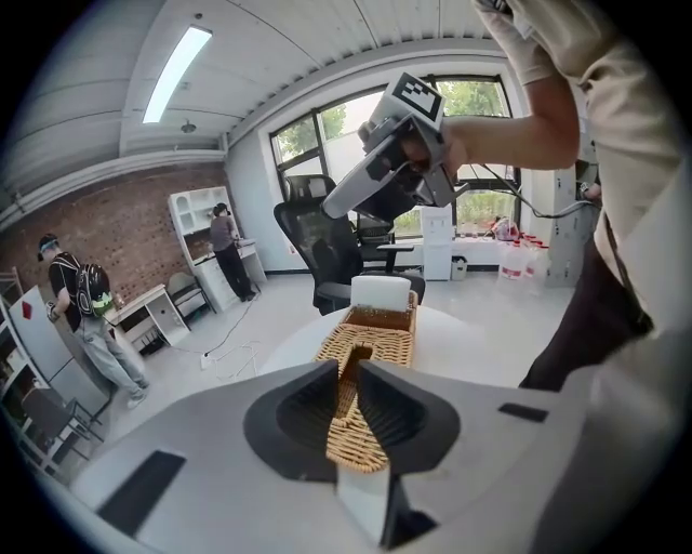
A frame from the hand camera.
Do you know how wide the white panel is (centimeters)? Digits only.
5.9
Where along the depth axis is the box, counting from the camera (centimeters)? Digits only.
22.3
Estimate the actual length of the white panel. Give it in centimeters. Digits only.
10.8
